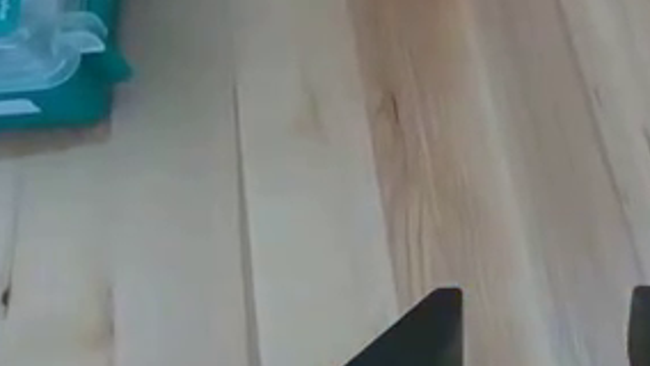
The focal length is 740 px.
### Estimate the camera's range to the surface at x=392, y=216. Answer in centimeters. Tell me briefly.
That's 24.6 cm.

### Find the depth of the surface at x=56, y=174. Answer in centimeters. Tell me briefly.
27.3 cm or so.

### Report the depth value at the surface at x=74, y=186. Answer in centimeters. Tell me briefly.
Depth: 27.1 cm.

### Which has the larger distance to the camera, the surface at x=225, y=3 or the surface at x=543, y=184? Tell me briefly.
That's the surface at x=225, y=3.

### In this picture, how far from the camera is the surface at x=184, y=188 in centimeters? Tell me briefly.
About 26.3 cm.

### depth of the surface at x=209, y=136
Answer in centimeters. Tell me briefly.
About 27.0 cm.

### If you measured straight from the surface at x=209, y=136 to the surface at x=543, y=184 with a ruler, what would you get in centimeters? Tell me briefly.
It comes to 11.6 cm.

